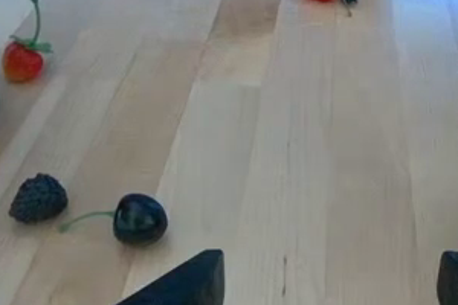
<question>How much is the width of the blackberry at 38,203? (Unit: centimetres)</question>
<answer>2.8 centimetres.</answer>
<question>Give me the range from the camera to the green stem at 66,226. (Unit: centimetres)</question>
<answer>24.8 centimetres.</answer>
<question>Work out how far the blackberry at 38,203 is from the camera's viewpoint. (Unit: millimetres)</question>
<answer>240 millimetres.</answer>
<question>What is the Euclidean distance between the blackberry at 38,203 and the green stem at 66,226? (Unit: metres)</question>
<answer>0.017 metres.</answer>
